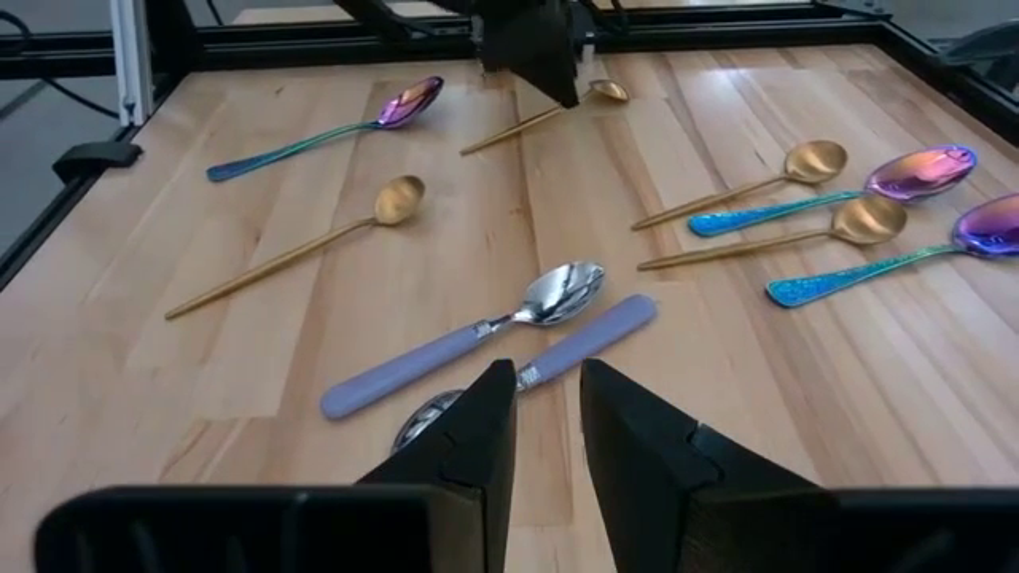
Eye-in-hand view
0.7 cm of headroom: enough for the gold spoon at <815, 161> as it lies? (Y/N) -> N
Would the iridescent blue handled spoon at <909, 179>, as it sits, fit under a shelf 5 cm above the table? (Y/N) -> Y
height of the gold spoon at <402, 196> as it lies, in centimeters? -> 2.1 cm
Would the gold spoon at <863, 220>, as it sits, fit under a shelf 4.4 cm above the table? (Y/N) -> Y
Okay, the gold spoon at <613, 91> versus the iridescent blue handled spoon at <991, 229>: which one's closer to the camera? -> the iridescent blue handled spoon
